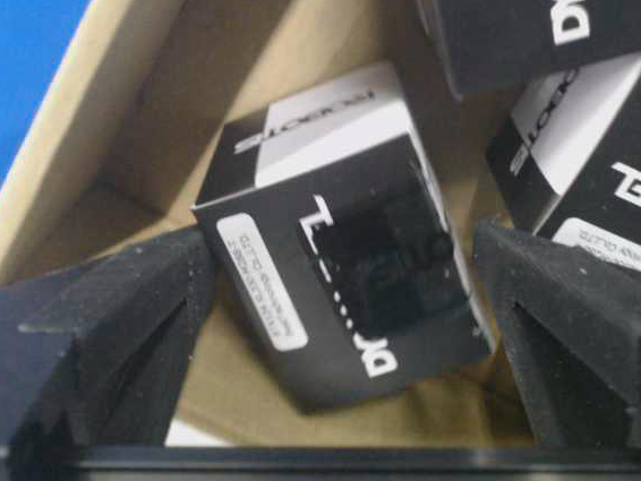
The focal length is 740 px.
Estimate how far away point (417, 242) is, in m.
0.156
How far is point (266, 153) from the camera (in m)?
0.164
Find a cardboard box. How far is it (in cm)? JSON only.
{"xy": [319, 209], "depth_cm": 15.3}
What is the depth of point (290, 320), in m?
0.166
